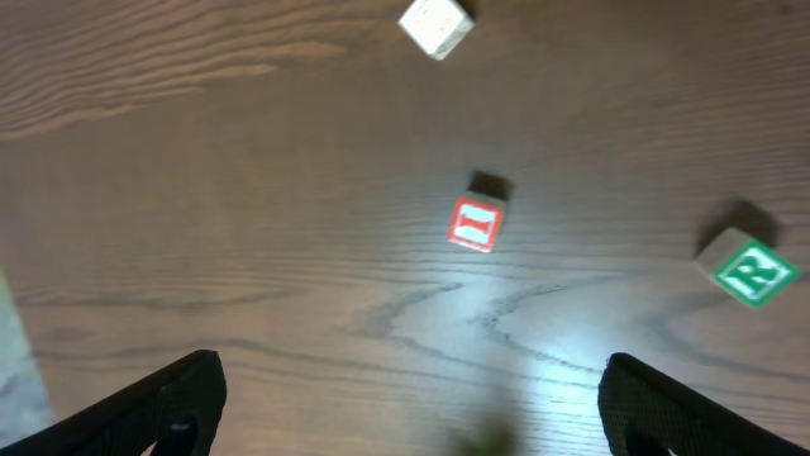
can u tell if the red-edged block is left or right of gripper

right

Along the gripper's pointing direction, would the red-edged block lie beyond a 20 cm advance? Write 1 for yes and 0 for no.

0

